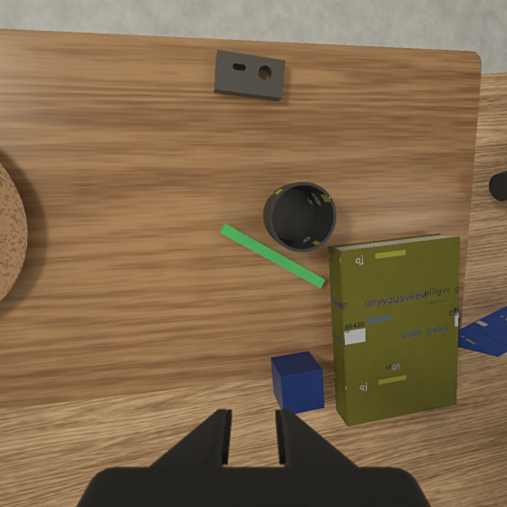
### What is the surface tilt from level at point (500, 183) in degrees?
90

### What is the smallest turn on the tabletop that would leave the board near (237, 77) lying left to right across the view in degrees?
5

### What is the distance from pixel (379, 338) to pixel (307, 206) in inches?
6

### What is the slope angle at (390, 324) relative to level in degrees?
0

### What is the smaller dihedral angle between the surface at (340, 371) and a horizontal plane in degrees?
89

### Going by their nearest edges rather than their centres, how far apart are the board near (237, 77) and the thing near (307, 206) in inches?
3

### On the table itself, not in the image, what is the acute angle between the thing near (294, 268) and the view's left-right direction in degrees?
30

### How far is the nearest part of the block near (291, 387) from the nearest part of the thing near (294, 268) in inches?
3

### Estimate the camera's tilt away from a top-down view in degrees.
14

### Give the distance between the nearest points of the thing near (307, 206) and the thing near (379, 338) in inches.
1

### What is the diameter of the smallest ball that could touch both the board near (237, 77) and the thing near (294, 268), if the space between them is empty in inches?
5

